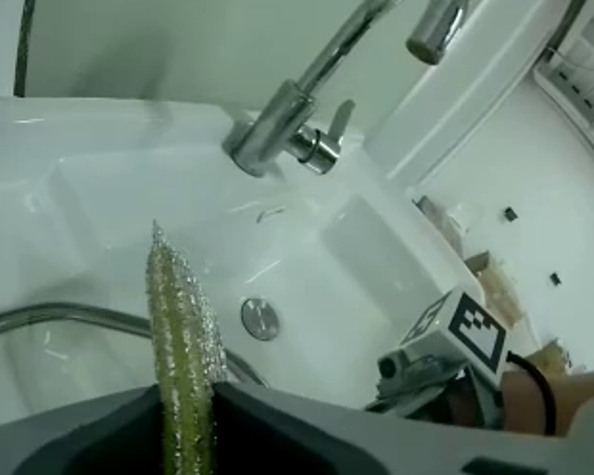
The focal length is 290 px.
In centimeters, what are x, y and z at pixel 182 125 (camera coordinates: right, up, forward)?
(-10.6, 11.3, 25.9)

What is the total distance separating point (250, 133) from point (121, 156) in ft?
0.51

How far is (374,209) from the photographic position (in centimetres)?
60.1

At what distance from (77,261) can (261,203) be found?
21.2 centimetres

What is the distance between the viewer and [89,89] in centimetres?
28.0

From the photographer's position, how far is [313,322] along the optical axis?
18.77 inches

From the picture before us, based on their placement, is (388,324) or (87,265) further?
(388,324)

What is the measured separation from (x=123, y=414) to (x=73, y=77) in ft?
1.25

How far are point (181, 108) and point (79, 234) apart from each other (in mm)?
167

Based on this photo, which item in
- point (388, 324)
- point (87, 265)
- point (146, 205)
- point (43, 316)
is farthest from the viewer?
point (388, 324)

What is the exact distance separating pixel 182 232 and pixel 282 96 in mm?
180

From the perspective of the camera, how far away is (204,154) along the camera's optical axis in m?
0.30

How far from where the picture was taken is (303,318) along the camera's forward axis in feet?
1.54

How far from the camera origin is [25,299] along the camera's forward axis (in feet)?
0.36

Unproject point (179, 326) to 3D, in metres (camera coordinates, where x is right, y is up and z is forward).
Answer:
(-0.040, -0.032, 0.093)

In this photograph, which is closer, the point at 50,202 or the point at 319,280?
the point at 50,202

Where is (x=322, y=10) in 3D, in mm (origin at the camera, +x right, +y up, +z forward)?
(81, 437, 511)

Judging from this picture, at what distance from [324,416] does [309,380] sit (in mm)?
369

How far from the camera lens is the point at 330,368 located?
17.55 inches

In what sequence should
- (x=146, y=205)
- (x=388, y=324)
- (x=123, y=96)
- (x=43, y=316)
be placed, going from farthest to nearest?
(x=388, y=324), (x=123, y=96), (x=146, y=205), (x=43, y=316)

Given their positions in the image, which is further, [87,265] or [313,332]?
[313,332]

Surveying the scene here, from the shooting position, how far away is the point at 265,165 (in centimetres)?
35.0

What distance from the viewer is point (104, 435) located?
0.164 ft
